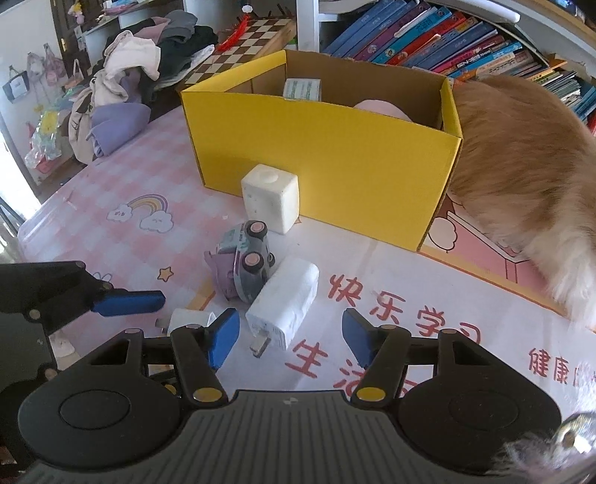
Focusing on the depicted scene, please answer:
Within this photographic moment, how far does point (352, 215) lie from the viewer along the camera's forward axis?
0.237 meters

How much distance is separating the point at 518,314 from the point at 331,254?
0.189 m

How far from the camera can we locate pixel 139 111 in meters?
0.395

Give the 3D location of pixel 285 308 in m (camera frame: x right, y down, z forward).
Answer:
(-0.001, 0.035, 0.160)

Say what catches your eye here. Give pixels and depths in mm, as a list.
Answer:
- wrapped roll (301,89): 309 mm
- larger white charger (284,309): 160 mm

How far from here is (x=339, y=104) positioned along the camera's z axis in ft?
1.186

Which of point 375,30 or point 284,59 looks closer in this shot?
point 284,59

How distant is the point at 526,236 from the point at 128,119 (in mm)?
598

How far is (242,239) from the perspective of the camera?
7.85 inches

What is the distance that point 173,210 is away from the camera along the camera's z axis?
28.4cm

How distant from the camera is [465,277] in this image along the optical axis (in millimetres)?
215

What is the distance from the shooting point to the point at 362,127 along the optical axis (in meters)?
0.173

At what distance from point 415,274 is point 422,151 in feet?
0.348

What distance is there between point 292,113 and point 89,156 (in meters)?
0.620

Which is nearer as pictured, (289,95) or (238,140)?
(238,140)

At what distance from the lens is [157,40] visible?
0.448 meters

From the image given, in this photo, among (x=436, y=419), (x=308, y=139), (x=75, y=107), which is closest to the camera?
(x=436, y=419)

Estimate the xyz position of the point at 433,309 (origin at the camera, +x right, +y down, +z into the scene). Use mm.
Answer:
(117, 49, 198)
